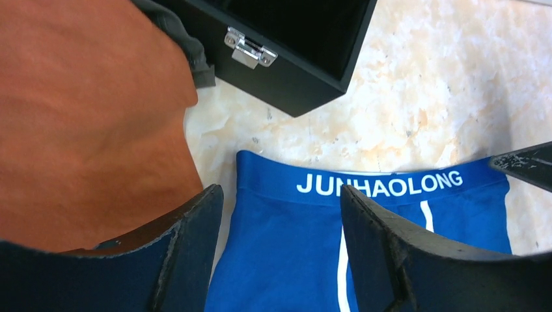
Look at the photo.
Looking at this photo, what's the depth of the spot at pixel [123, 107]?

about 5.7 inches

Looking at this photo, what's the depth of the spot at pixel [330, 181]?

about 9.6 inches

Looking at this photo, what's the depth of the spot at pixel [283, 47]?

about 6.4 inches

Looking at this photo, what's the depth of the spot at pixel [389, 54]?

about 11.5 inches

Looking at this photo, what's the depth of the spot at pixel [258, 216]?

about 8.5 inches

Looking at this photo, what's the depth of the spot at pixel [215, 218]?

about 5.2 inches

